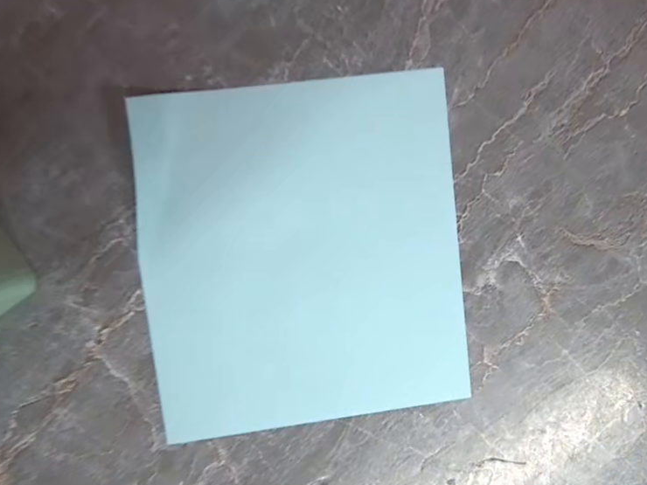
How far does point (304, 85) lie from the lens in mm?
220

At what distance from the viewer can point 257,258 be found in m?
0.221

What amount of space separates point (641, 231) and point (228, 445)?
7.10 inches

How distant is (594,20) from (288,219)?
136 mm

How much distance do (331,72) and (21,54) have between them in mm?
107

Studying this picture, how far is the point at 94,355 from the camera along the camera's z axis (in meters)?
0.218

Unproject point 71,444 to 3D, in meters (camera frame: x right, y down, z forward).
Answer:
(-0.093, 0.071, 0.219)

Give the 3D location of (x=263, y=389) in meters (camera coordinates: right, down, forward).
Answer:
(-0.022, 0.053, 0.223)

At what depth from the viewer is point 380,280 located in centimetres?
22.4

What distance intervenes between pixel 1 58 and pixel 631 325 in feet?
0.826

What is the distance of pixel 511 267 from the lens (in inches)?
8.95

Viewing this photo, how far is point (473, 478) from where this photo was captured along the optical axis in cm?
22.9

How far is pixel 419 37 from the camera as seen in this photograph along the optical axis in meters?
0.222

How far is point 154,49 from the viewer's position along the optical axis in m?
0.216

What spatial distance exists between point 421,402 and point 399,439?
0.055ft

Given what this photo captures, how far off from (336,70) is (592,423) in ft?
0.544

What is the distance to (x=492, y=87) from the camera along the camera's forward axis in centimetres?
22.5

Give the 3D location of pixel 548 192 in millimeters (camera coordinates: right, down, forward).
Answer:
(88, -17, 227)
